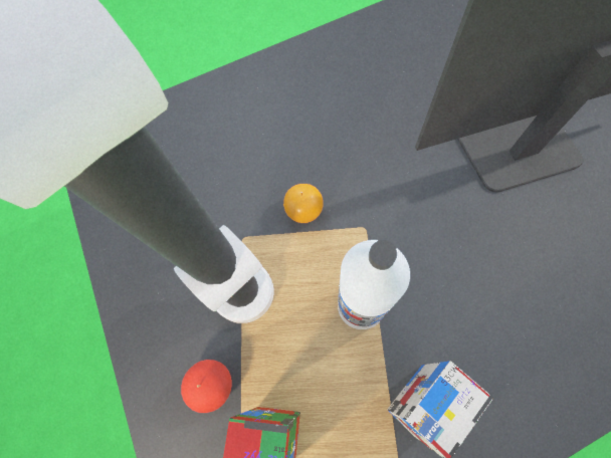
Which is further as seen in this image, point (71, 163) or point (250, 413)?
point (250, 413)

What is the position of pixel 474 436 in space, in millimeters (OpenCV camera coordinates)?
(275, 337, 599)

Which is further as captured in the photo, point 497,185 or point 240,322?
point 497,185

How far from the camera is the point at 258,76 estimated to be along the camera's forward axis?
916 mm

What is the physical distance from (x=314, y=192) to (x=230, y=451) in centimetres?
44.4

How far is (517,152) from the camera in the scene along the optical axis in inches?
29.81

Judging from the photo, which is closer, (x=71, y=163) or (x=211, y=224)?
(x=71, y=163)

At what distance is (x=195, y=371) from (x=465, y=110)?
60.9 centimetres

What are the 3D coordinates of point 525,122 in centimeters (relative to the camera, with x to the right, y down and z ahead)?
(48.4, -23.6, 80.7)

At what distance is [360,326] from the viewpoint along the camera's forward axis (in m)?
0.639

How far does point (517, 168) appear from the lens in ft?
2.511

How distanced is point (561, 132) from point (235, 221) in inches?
28.61

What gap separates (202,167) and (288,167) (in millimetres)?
196

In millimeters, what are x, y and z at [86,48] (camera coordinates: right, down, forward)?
(-101, -83, 168)

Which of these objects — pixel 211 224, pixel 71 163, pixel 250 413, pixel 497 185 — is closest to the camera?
pixel 71 163

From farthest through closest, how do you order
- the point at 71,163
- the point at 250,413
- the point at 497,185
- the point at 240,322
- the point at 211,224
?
the point at 497,185 > the point at 240,322 > the point at 250,413 > the point at 211,224 > the point at 71,163

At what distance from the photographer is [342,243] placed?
0.735 metres

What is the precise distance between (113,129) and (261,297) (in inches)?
19.92

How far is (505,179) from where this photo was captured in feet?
2.485

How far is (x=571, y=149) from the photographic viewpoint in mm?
775

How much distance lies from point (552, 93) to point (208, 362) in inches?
29.11

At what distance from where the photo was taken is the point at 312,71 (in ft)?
2.992

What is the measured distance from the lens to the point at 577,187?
2.466 feet
